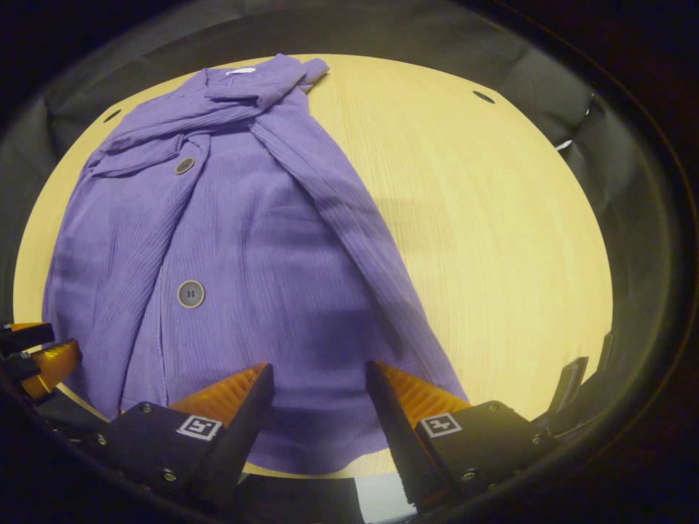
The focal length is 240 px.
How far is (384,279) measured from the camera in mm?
138

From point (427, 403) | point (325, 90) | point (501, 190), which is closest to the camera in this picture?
point (427, 403)

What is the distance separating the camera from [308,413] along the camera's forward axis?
11.9 centimetres

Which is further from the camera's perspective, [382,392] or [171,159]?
[171,159]

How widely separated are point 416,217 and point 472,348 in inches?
4.89

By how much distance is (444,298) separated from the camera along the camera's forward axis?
0.160m

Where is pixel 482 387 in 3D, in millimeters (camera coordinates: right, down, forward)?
(113, 112, 142)

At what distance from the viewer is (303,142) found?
16.9cm

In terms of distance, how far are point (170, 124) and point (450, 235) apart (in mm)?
296

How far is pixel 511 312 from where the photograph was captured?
0.163m

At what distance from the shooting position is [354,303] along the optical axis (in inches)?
5.79

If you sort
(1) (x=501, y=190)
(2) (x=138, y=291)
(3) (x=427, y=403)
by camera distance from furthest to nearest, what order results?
(1) (x=501, y=190) → (2) (x=138, y=291) → (3) (x=427, y=403)

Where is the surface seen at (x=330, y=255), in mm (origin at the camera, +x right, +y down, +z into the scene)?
(-13, -5, 154)

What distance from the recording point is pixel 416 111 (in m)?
0.240

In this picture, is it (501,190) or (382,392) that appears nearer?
(382,392)

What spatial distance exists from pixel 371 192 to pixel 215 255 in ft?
0.432

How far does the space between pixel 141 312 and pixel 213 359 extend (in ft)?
0.244

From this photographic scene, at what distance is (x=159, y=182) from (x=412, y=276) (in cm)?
23.9

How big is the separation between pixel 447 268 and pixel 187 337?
0.197 meters

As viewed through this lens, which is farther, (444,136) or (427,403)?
(444,136)

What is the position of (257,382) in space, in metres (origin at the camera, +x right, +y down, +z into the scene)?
(-0.048, 0.075, 0.104)

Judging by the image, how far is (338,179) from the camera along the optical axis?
0.520 ft

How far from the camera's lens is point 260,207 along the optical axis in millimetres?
159
